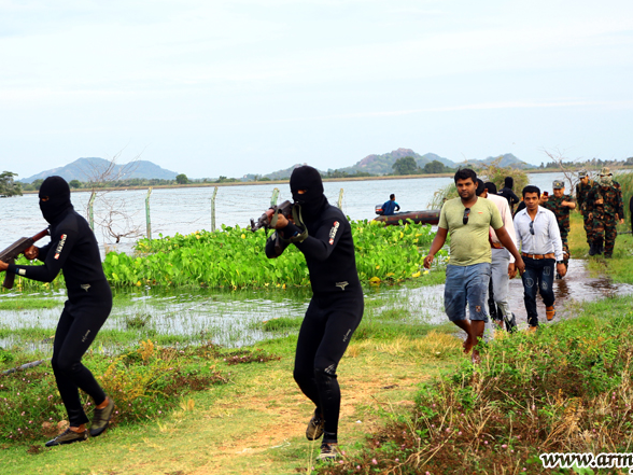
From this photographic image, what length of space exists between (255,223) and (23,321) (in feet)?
28.8

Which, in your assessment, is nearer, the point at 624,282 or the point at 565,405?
the point at 565,405

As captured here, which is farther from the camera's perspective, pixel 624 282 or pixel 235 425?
pixel 624 282

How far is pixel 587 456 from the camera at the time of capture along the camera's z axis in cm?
413

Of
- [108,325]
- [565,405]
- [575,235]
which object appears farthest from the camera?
[575,235]

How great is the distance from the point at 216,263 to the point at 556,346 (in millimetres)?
10038

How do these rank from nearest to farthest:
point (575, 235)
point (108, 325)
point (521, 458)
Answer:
point (521, 458) → point (108, 325) → point (575, 235)

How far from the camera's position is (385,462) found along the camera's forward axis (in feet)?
13.6

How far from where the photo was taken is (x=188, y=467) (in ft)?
15.6

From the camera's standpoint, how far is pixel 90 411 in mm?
6013

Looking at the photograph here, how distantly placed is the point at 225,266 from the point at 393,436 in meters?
10.4

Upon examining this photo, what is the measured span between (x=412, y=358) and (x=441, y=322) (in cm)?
239

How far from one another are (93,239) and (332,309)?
6.88 ft

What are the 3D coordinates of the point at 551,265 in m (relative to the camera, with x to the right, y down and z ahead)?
(3.09, 0.37, 8.90)

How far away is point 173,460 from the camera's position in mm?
4929

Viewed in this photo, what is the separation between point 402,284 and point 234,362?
678 centimetres

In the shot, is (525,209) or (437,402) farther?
(525,209)

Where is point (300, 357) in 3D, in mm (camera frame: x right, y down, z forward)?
(-116, 889, 5010)

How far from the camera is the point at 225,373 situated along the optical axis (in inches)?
293

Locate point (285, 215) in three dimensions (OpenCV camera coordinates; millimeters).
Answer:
(-210, -147, 4603)

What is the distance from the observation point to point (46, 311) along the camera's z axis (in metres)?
12.6

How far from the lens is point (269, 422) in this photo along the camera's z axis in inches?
228

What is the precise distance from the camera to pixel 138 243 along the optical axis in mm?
22416
